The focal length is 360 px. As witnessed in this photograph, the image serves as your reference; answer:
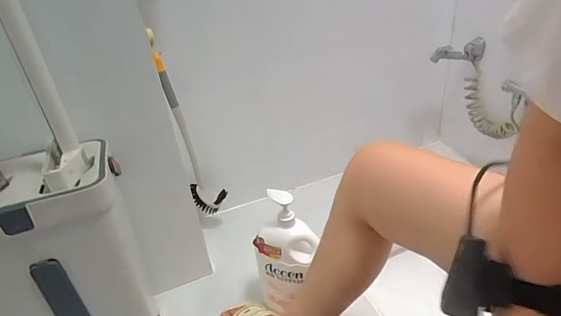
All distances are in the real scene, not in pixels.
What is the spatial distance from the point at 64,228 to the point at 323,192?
0.893 metres

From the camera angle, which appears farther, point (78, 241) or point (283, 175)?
point (283, 175)

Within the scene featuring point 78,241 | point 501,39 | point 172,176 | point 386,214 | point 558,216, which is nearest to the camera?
point 558,216

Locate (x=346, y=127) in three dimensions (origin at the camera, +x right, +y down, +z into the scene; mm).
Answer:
(223, -104, 1206)

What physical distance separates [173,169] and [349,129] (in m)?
0.590

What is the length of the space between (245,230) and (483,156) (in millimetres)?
835

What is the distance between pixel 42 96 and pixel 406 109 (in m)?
1.063

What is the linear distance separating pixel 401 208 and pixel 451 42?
0.884m

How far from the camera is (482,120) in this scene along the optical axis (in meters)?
1.168

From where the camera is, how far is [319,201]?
4.238 ft

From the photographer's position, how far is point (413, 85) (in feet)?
3.877

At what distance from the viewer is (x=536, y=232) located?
29.2 cm

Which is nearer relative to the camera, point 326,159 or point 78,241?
point 78,241

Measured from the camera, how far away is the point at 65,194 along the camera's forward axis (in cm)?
51.4

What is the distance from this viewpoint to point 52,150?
590mm

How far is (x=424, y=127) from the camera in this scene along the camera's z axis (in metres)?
1.313

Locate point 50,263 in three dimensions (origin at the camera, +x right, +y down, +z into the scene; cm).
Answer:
(-35.7, 16.4, 55.5)

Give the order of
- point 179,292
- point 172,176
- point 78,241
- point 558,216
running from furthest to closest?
point 172,176 > point 179,292 > point 78,241 > point 558,216

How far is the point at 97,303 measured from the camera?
62.7 centimetres

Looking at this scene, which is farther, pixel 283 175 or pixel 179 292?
pixel 283 175

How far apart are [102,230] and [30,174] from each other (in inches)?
6.31

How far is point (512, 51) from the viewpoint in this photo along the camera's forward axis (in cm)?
113.6

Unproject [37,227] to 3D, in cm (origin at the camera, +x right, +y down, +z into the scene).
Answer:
(-35.0, 10.0, 51.6)
